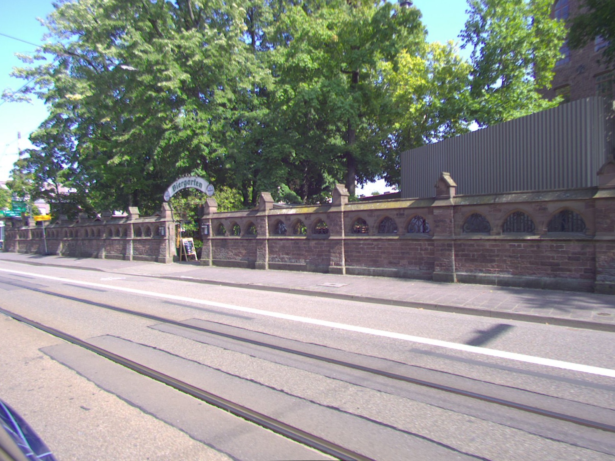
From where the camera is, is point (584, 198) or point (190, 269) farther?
point (190, 269)

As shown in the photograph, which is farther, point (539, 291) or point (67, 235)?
point (67, 235)

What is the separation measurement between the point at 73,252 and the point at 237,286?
66.6 ft

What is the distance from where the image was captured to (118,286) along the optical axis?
11.6 meters

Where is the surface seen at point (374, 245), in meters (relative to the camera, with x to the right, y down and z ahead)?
(2.00, 0.43, 11.40)

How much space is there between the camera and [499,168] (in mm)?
11594

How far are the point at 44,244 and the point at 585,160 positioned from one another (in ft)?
113

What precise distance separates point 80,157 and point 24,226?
12876 mm

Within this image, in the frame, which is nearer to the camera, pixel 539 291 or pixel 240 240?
pixel 539 291

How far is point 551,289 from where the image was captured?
823 centimetres

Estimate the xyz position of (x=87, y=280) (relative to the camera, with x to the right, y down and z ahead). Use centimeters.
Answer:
(-772, 171, 1370)

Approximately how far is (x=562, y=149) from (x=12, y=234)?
4271 centimetres

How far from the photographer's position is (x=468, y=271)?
31.6 feet

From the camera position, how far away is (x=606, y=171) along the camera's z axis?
780cm

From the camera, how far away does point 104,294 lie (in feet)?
32.3

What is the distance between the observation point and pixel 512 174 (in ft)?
36.6

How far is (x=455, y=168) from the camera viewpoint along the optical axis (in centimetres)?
1306

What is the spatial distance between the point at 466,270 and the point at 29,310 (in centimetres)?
981

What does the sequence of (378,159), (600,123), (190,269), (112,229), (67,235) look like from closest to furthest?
(600,123)
(190,269)
(378,159)
(112,229)
(67,235)

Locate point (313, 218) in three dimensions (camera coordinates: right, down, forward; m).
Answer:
(0.22, -0.38, 12.96)

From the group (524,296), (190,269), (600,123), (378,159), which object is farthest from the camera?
(378,159)

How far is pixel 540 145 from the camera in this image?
1034 centimetres

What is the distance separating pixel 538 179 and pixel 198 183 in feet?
43.2
